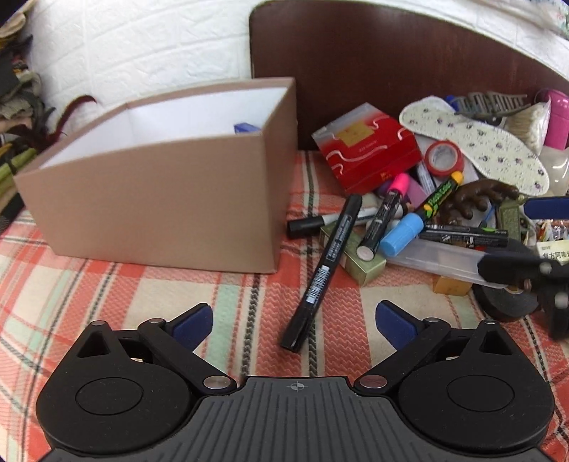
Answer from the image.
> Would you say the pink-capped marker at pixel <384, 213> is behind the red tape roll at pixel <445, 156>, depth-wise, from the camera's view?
No
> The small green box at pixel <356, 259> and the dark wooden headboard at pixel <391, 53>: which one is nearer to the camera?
Looks like the small green box.
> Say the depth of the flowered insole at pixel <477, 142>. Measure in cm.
Maybe 24.7 cm.
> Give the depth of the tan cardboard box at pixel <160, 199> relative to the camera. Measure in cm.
Around 17.2 cm.
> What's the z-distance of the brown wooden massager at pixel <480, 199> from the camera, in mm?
I'd say 216 mm.
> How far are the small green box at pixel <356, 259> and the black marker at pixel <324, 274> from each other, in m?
It comes to 0.033 m.
